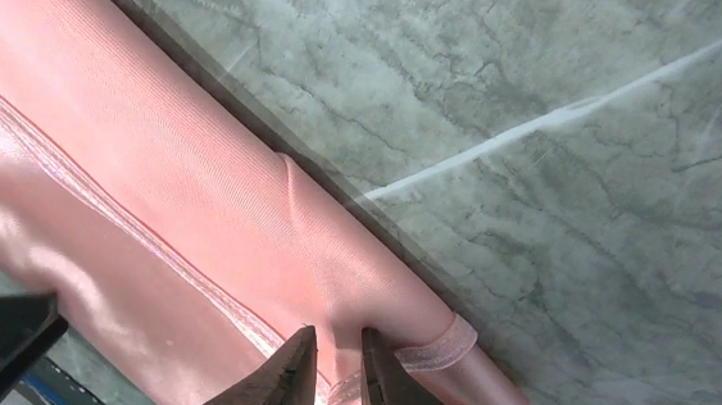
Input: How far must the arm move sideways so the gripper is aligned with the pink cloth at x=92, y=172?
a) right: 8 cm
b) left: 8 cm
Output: b) left: 8 cm
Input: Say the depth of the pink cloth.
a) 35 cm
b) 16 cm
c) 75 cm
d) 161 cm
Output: b) 16 cm
